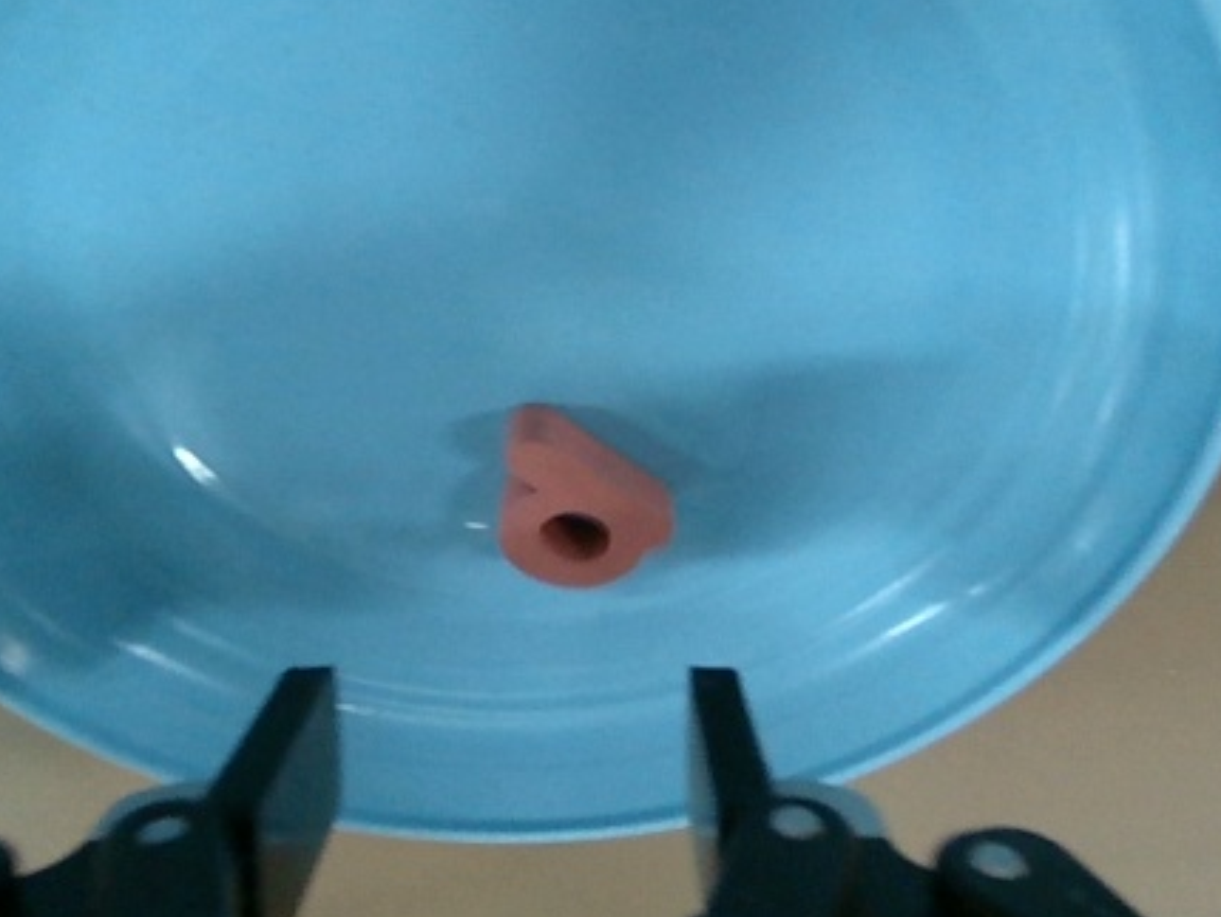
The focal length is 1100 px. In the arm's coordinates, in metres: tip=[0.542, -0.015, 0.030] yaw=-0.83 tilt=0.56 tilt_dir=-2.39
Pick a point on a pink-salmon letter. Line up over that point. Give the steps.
Pink-salmon letter: pixel (583, 498)
Where the gripper would land: (515, 585)
Offset right in the picture ≈ 0.012 m
Offset up in the picture ≈ 0.023 m
Picture right, in the arm's axes = (cos(yaw), sin(yaw)) = (cos(-0.83), sin(-0.83)) = (0.675, -0.738)
Picture up, in the arm's axes = (-sin(yaw), cos(yaw)) = (0.738, 0.675)
Move = offset right × picture right + offset up × picture up = 0.012 × (0.675, -0.738) + 0.023 × (0.738, 0.675) = (0.025, 0.007) m
Goal = tip + move = (0.542, -0.015) + (0.025, 0.007) = (0.567, -0.008) m
Length of the move = √(0.025² + 0.007²) = 0.026 m
Lined up before moving (within 0.02 m)? 0.026 ≥ 0.02, so no
